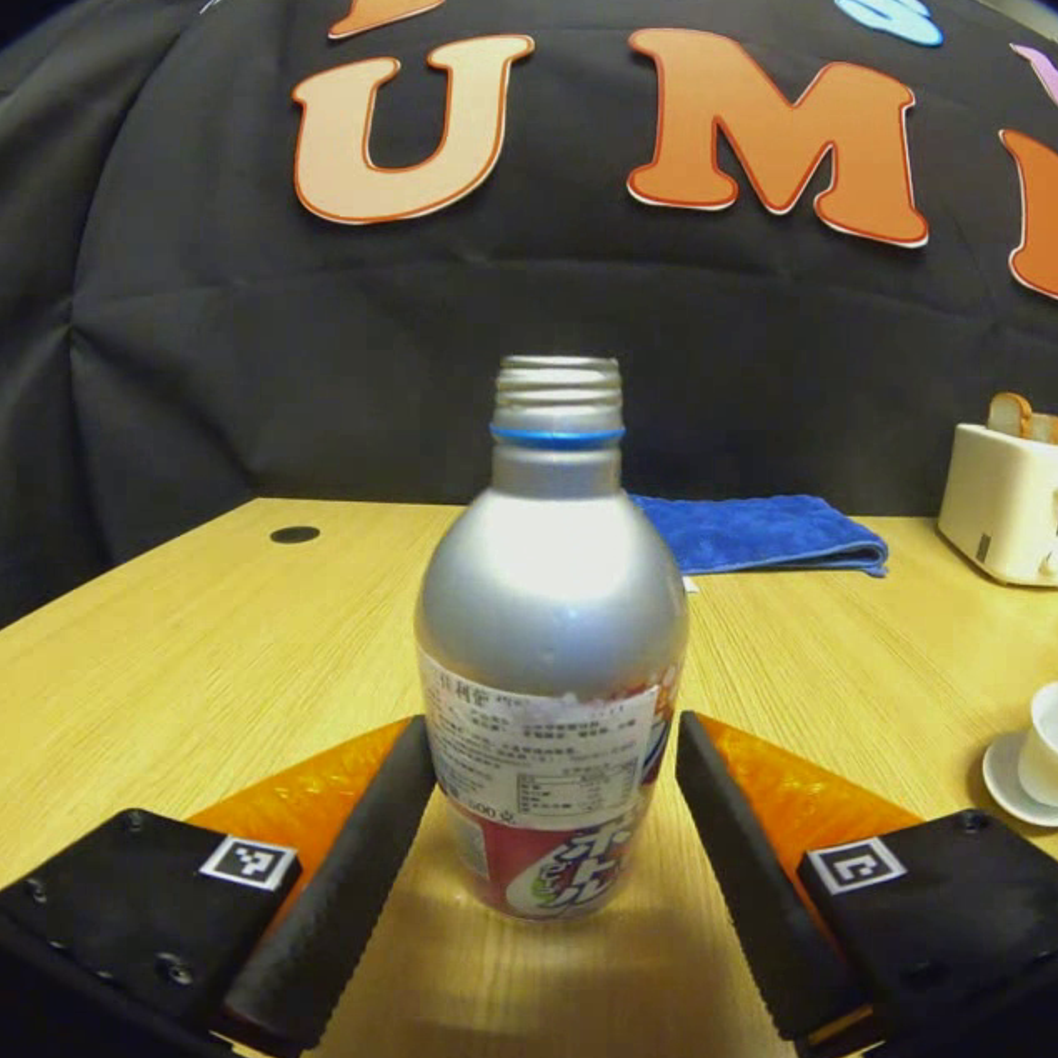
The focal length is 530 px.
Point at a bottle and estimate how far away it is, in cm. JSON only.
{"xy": [548, 623], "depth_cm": 8.5}
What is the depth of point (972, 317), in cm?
41.1
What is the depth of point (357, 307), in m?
0.43
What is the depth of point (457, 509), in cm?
50.3
